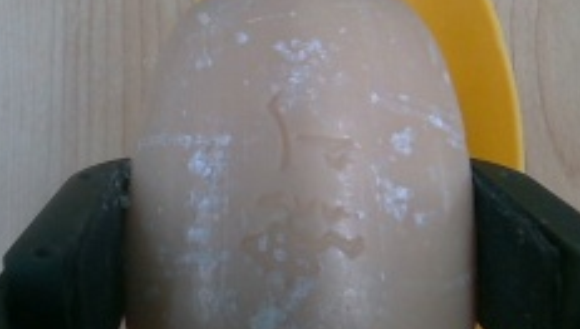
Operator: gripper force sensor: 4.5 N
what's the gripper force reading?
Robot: 4.5 N
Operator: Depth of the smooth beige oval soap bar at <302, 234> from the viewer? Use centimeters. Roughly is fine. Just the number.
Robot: 7
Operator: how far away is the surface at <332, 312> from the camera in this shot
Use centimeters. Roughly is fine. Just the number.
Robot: 7
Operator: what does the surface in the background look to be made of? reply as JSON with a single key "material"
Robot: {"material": "wood"}
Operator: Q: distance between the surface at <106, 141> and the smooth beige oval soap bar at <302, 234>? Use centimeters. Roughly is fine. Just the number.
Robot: 12
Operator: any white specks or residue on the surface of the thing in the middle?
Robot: Yes, white patches and specks.
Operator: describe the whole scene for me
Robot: A rounded beige object with faint engraved marks and whitish residue fills the middle of the view, with a dark gripper finger on each side of it. Part of a yellow dish-like item shows behind it, on a light wood-grain surface.
